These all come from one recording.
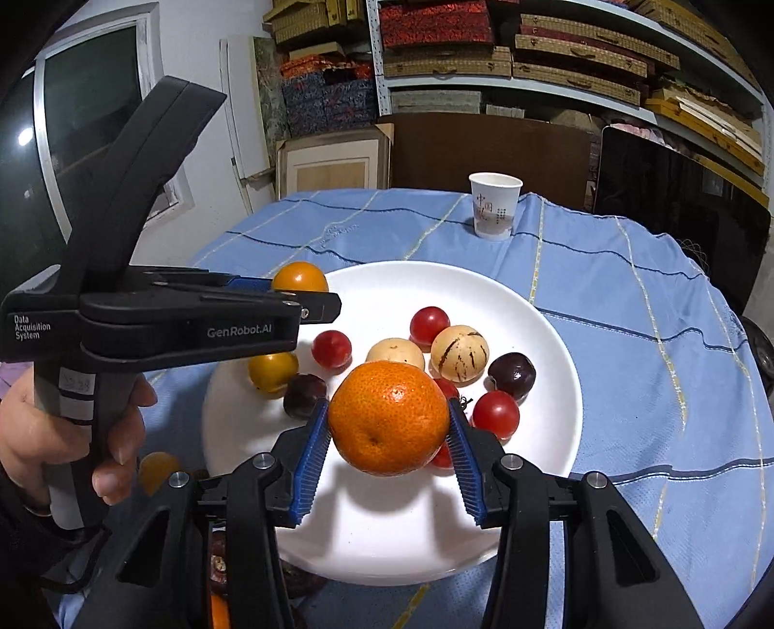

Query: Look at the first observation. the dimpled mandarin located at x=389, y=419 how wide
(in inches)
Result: 1.8
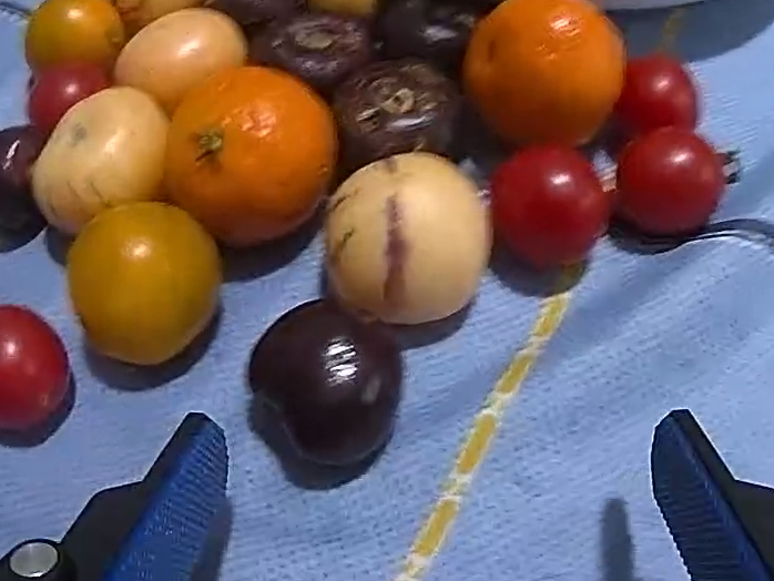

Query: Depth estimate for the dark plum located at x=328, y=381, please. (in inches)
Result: 5.0
